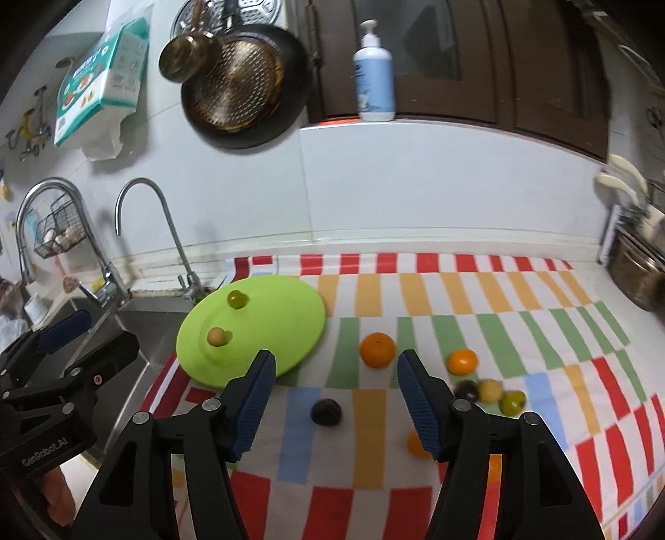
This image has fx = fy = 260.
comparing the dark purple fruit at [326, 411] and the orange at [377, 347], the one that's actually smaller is the dark purple fruit.
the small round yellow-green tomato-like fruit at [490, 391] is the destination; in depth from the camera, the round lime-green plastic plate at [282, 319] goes closer
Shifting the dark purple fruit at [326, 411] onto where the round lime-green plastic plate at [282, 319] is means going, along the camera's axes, 0.067 meters left, 0.069 meters up and 0.136 meters forward.
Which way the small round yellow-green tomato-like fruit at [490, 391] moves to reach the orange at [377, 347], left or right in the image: left.
